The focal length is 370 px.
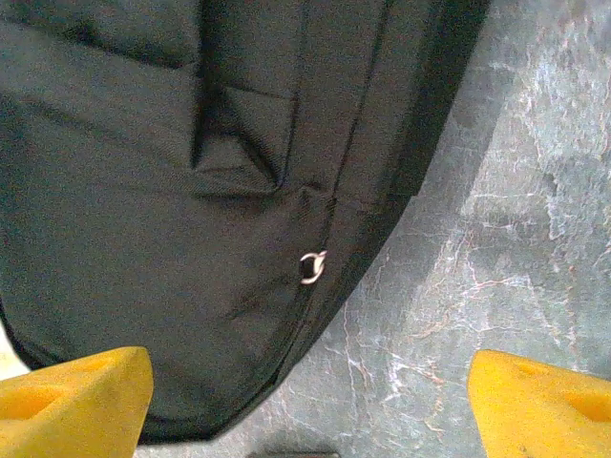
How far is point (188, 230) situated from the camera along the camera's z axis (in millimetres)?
210

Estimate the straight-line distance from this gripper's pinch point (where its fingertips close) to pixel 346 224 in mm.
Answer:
62

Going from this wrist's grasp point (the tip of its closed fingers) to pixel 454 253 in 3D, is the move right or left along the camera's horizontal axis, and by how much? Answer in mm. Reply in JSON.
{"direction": "right", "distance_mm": 78}

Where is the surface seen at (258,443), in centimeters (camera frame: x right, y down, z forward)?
(-4.2, 18.0, 30.6)

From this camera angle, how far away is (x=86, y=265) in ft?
0.83

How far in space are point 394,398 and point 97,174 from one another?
0.24 meters

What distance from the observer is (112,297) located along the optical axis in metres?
0.24

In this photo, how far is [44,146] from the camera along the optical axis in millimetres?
263

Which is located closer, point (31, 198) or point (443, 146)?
point (443, 146)

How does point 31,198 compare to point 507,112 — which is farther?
point 31,198

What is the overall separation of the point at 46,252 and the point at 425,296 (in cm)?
26.1

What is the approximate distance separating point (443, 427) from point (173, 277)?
0.18 m

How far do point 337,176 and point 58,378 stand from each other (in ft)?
0.35

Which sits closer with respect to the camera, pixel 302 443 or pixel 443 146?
pixel 443 146

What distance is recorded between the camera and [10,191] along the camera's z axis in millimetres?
271

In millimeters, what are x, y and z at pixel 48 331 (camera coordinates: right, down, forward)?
(-187, 76, 265)

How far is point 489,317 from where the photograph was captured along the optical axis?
19.4cm

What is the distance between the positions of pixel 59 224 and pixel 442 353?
26.7cm

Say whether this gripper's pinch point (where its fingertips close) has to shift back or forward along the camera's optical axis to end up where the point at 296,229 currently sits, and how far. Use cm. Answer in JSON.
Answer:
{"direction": "forward", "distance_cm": 6.8}

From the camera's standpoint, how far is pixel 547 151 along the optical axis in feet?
0.56

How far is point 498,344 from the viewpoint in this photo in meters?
0.19

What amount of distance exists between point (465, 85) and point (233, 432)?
321 mm

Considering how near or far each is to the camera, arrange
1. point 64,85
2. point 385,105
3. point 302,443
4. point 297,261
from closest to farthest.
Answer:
point 385,105
point 297,261
point 64,85
point 302,443

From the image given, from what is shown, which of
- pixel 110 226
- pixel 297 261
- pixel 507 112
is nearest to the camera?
pixel 297 261

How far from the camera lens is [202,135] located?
171mm

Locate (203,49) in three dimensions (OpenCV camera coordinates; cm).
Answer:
(-4.7, -7.9, 16.6)

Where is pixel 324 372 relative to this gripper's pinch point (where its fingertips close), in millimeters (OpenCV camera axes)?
(10, 67, 166)
